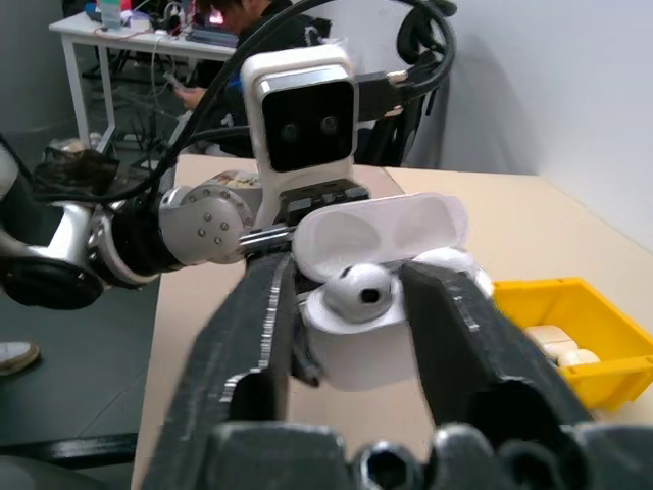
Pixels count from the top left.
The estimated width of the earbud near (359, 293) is 0.018 metres.
